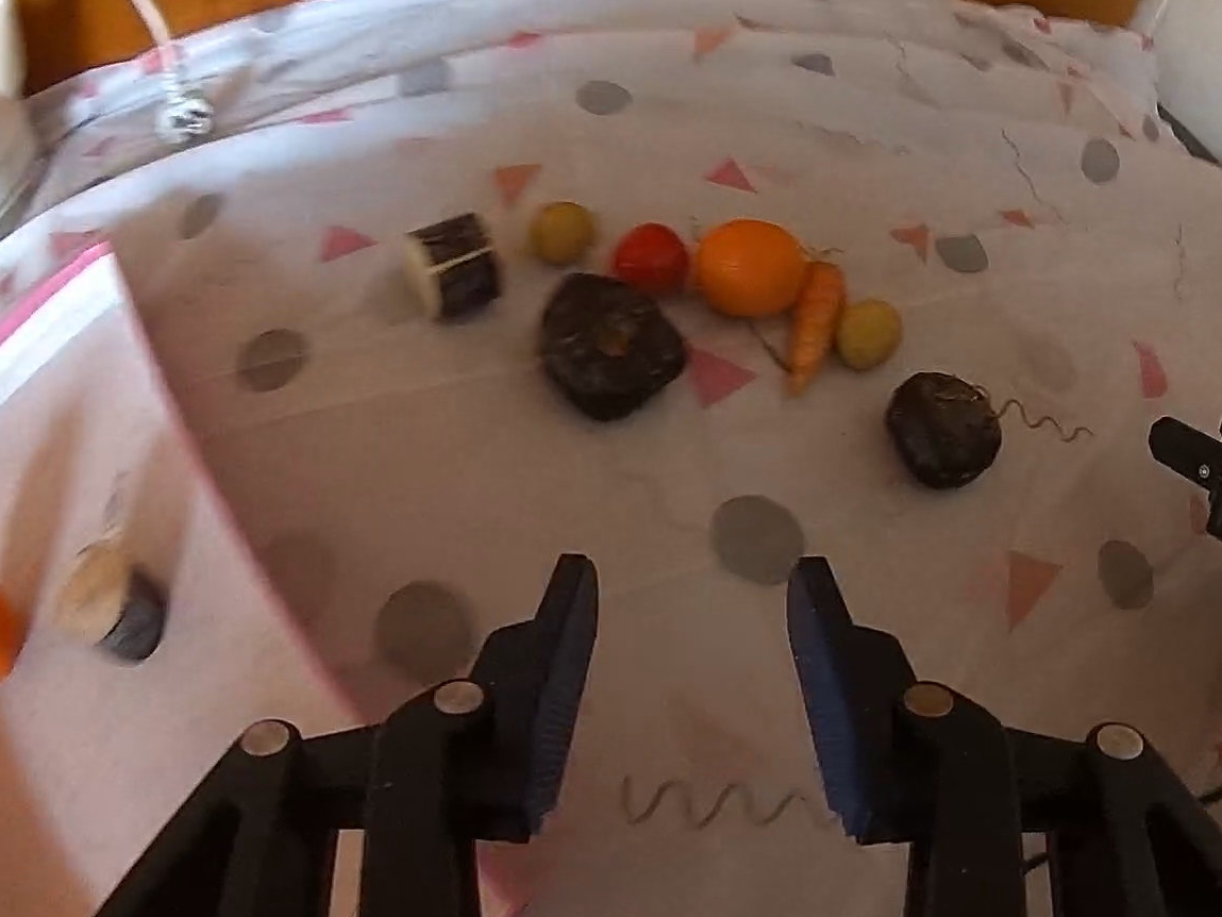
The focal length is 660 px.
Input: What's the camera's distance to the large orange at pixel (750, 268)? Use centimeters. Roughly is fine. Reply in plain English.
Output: Its depth is about 23 cm.
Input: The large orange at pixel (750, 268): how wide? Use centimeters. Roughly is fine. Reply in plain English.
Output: It's about 4 cm across.
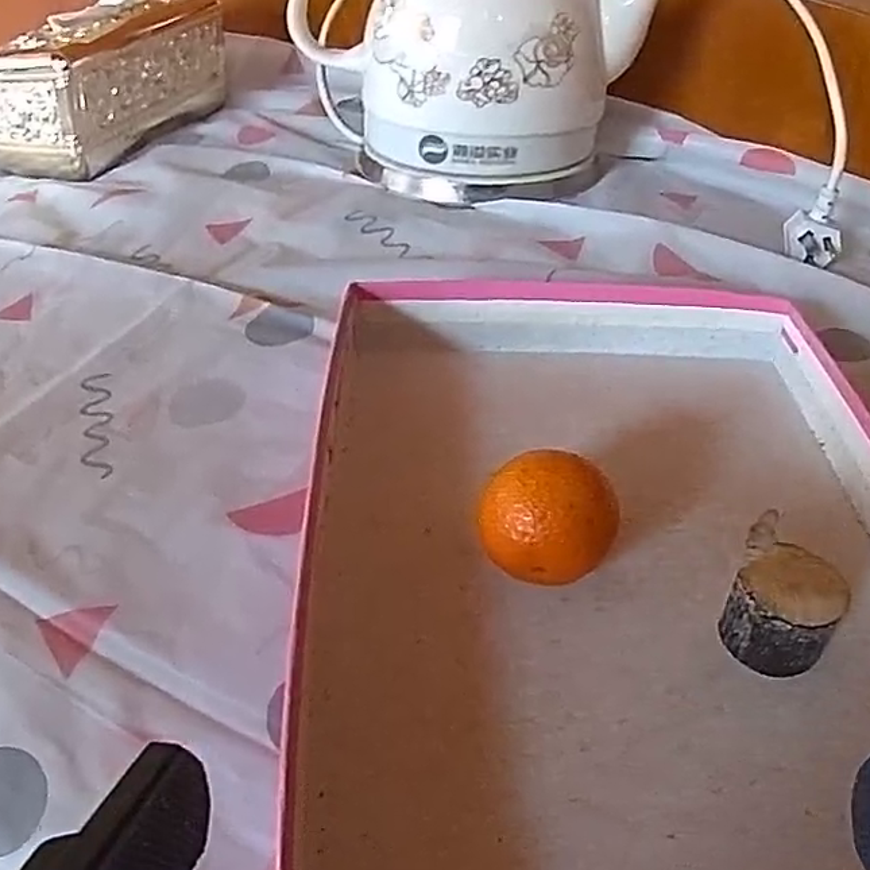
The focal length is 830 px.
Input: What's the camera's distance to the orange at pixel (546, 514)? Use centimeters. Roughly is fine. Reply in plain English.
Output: Its depth is about 22 cm.
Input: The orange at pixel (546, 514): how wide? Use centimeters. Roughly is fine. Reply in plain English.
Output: It's about 4 cm across.
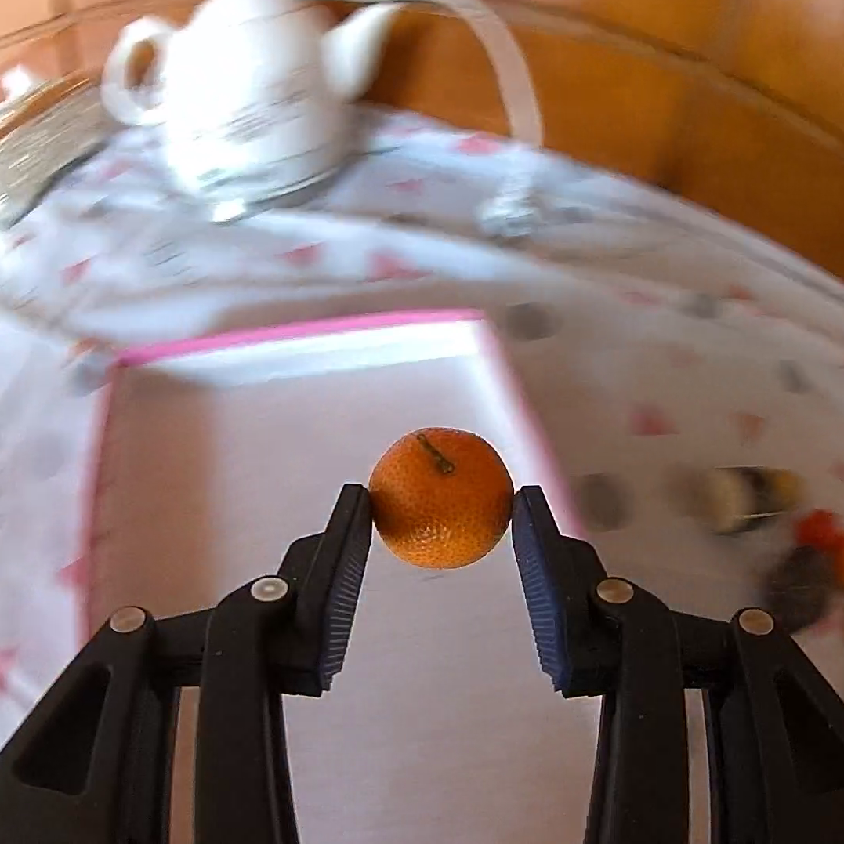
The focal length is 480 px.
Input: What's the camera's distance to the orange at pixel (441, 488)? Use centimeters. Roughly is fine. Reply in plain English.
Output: Its depth is about 10 cm.
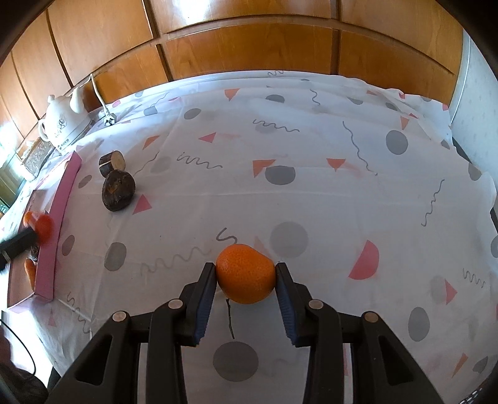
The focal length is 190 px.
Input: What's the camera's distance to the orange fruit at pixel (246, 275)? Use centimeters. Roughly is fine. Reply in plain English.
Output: Its depth is about 11 cm.
